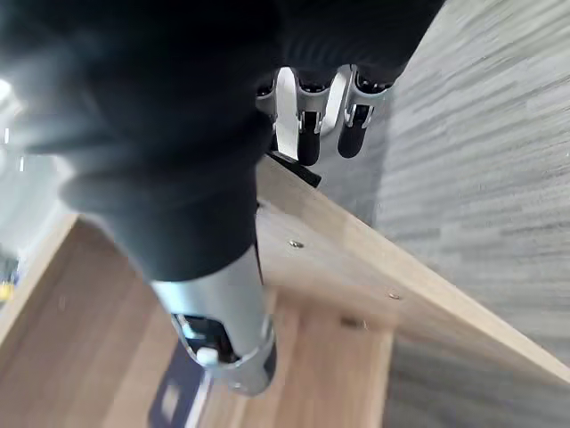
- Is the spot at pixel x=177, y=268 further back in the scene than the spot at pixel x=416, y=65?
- no
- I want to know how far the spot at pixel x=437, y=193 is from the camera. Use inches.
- 34.7 inches
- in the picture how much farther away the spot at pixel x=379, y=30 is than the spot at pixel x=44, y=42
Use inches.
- 1.0 inches
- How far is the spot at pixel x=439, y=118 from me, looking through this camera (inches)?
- 39.7 inches
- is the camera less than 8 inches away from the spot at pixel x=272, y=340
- yes
